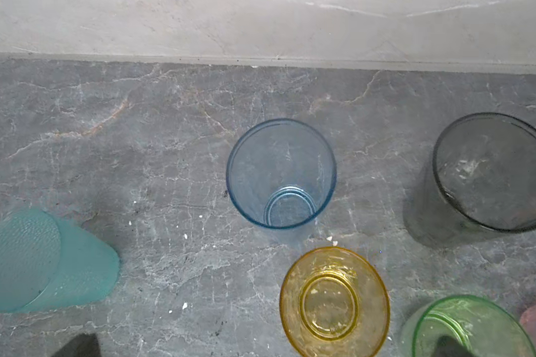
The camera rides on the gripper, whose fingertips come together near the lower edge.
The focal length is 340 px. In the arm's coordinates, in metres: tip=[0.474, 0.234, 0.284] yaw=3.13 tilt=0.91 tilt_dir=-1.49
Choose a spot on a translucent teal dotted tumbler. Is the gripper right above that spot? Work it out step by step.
Translucent teal dotted tumbler: pixel (42, 264)
Where the gripper would land: (298, 337)
Gap right in the picture ≈ -0.209 m
Gap up in the picture ≈ 0.049 m
Picture right, in the arm's axes = (cos(yaw), sin(yaw)) = (cos(3.13), sin(3.13)) = (-1.000, 0.012)
Picture up, in the arm's axes = (-sin(yaw), cos(yaw)) = (-0.012, -1.000)
Move = gap right × picture right + gap up × picture up = -0.209 × (-1.000, 0.012) + 0.049 × (-0.012, -1.000) = (0.208, -0.052) m
Target = tip + move = (0.474, 0.234) + (0.208, -0.052) = (0.682, 0.182) m
Distance to move = √(0.208² + (-0.052)²) = 0.214 m
Lined up (within 0.02 m)? 0.214 ≥ 0.02, so no
